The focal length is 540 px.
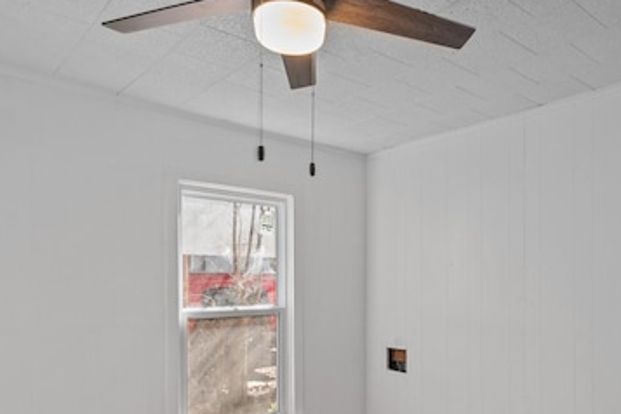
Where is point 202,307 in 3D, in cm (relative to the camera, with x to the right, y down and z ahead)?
(-68, 66, 355)

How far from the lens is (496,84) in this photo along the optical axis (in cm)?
282

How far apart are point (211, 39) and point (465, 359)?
8.17ft

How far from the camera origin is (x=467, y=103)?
3132 millimetres

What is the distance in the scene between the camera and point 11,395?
9.22 ft

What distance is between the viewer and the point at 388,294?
4126 mm

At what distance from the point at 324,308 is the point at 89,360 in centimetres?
167

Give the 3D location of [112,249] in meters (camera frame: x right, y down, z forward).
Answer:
(-1.10, 0.26, 3.20)

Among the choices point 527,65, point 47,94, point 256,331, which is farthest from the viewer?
point 256,331

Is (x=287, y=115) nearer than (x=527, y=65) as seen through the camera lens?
No

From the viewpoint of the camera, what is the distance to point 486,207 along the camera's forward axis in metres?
3.44

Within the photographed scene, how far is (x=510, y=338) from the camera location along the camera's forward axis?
320 centimetres

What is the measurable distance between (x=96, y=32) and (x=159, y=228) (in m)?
1.23

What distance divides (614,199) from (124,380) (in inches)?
115

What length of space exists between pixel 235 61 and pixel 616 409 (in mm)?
2654

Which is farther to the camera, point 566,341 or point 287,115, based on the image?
point 287,115

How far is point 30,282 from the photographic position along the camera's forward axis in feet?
9.61

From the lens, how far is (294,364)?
387 cm

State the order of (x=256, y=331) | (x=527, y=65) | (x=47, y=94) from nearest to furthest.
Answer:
(x=527, y=65)
(x=47, y=94)
(x=256, y=331)

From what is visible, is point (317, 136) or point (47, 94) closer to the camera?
point (47, 94)

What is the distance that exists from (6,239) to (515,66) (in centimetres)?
267

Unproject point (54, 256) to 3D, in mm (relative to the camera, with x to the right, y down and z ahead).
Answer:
(-1325, 278, 3015)

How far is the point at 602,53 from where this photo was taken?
240cm
